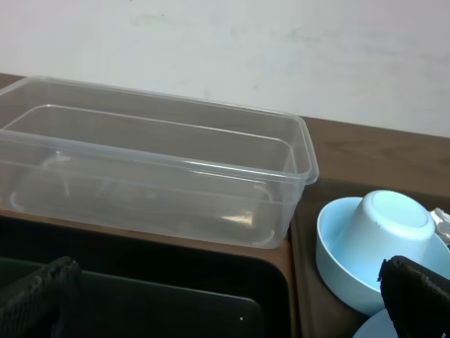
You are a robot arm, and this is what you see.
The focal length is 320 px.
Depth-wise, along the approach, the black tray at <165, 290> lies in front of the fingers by 12 cm.
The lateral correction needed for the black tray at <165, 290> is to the left.
